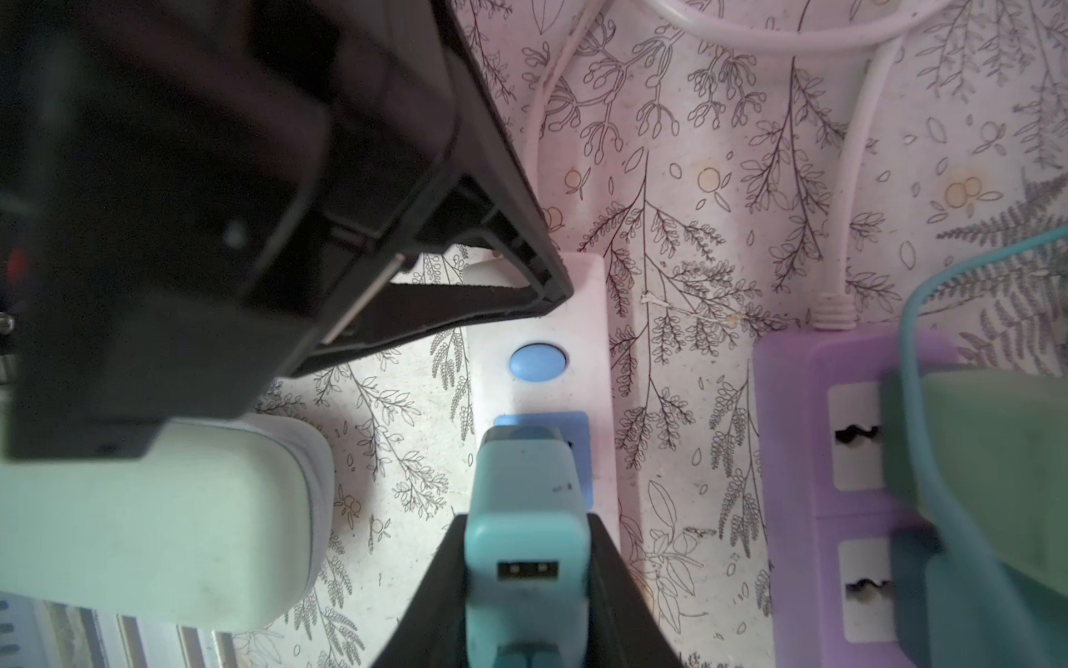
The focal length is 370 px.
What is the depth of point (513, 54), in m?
0.154
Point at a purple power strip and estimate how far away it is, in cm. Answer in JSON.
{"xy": [817, 516], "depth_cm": 12.6}
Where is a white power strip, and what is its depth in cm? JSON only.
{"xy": [573, 328], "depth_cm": 12.9}
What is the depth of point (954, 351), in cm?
12.0
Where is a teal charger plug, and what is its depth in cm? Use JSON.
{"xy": [528, 525], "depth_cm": 7.5}
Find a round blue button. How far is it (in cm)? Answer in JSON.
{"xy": [539, 360], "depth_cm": 12.8}
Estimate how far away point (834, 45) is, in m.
0.135
